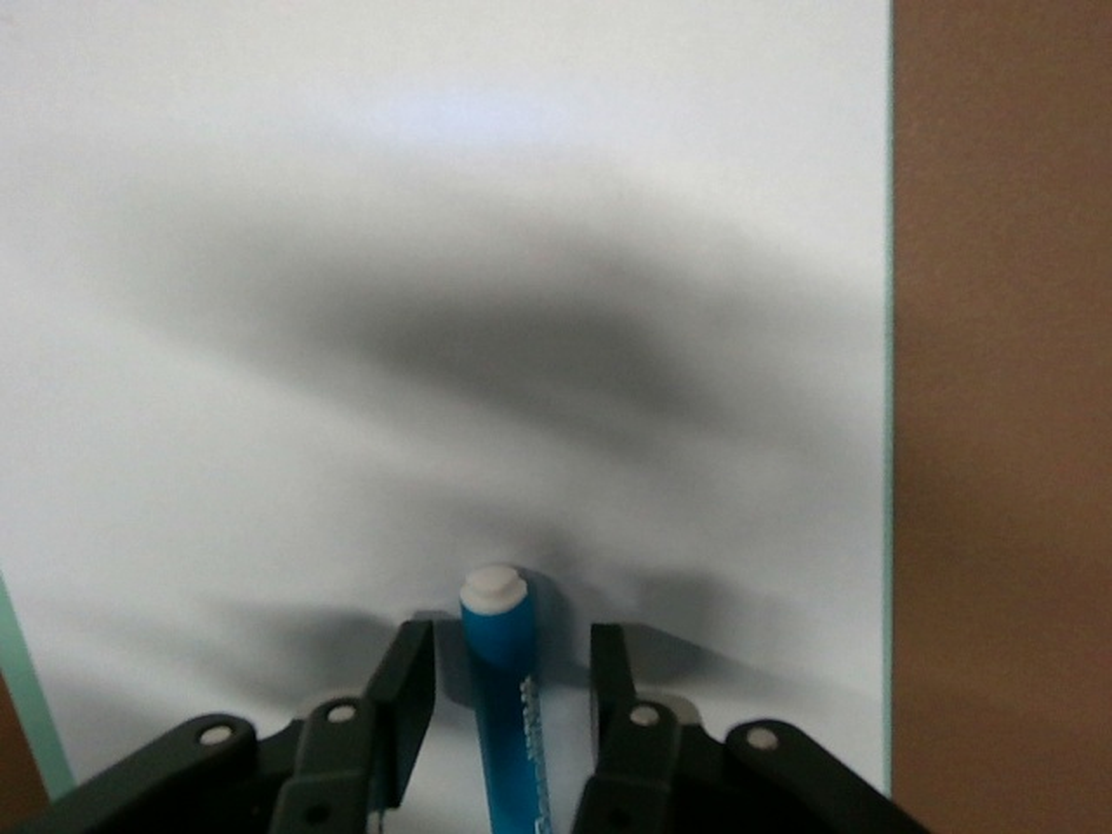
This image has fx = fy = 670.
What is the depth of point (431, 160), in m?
0.136
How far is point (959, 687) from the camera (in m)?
0.167
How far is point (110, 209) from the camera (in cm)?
14.0
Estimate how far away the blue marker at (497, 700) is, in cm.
15.7
